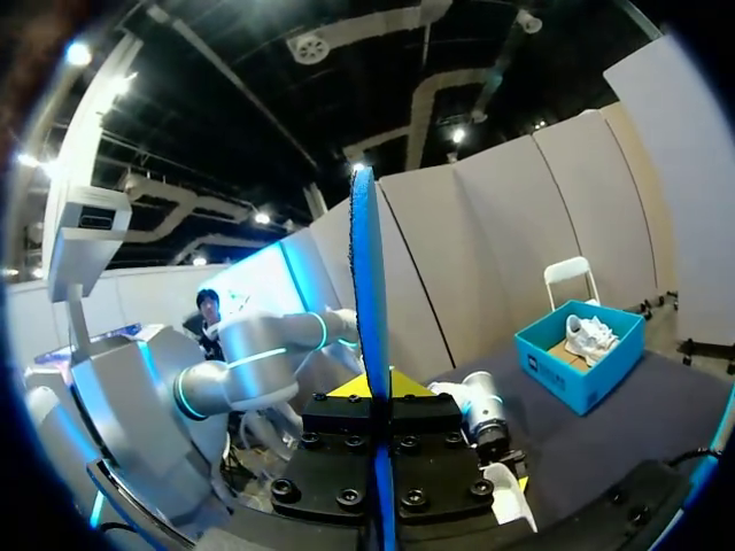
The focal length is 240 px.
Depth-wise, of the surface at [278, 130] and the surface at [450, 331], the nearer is the surface at [450, 331].
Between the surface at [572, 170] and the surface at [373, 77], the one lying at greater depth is the surface at [373, 77].
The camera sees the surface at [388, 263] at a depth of 1.76 meters.
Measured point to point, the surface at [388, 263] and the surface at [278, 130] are 3.26 meters apart.
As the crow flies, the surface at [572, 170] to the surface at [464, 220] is 1.11 meters.
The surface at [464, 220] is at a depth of 1.83 meters.
